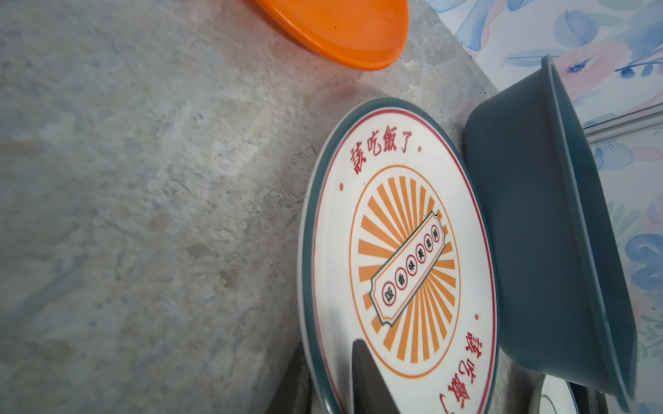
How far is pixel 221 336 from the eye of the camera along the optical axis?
0.265 ft

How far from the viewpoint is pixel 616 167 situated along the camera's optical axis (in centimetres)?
52.6

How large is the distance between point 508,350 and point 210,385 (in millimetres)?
221

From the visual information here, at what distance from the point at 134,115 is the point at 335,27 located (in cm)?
11.0

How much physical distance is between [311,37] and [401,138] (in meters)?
0.071

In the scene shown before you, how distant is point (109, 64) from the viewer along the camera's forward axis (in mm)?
75

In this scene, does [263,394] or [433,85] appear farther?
[433,85]

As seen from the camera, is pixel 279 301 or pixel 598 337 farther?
pixel 598 337

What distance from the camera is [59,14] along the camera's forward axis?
0.229ft

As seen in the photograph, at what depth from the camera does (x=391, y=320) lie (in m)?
0.124

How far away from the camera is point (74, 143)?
2.64 inches

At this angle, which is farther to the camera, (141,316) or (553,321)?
(553,321)

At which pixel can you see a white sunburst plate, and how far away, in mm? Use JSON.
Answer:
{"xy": [403, 251], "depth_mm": 143}

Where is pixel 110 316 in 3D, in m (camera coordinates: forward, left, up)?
(0.065, 0.058, -0.027)

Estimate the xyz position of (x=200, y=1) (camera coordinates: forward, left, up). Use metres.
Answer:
(0.096, 0.050, 0.074)

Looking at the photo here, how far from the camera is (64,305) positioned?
0.199 feet

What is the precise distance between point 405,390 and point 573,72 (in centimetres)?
53.7

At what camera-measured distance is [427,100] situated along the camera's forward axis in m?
0.208
